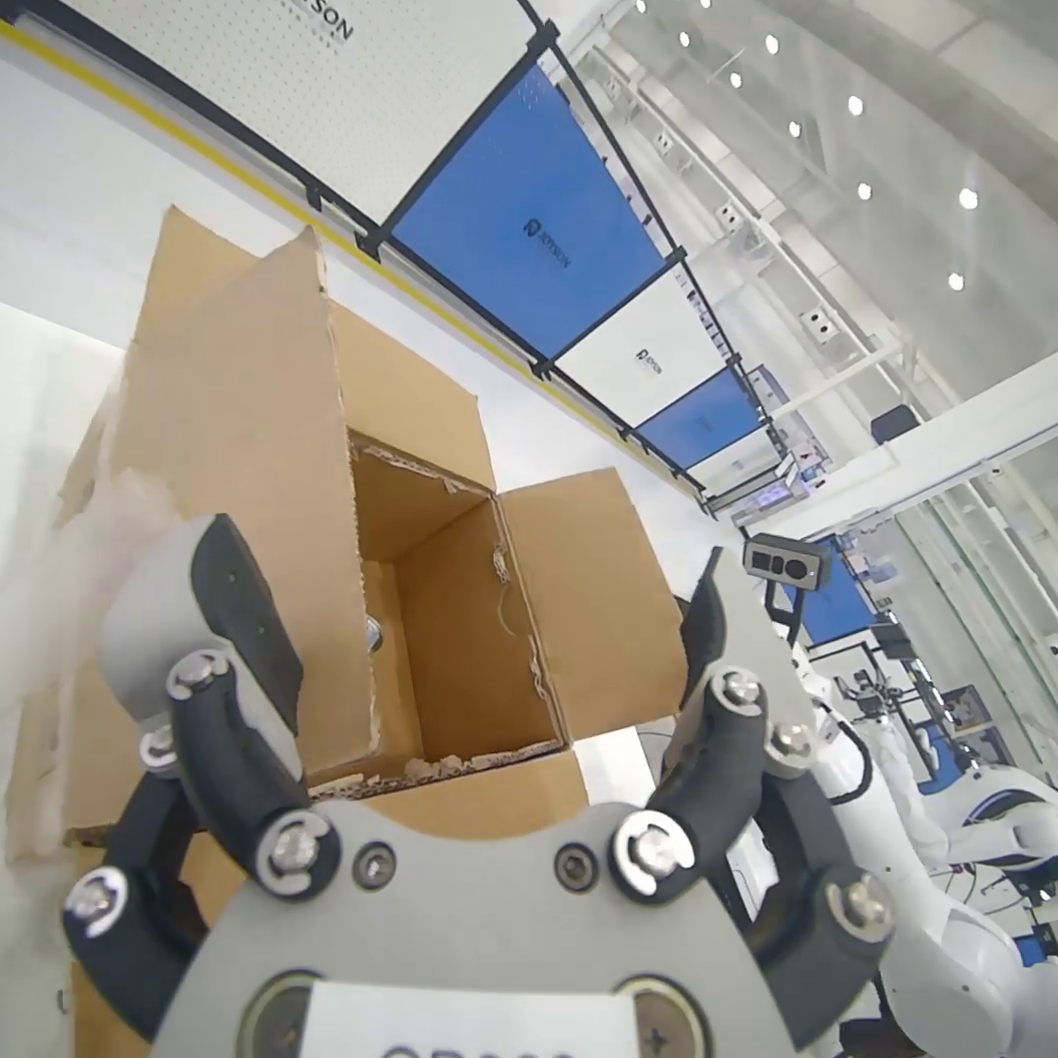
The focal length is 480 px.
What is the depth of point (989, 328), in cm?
512.0
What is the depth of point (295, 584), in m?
0.167
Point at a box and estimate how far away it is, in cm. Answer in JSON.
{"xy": [528, 611], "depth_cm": 39.4}
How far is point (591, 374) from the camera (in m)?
3.637
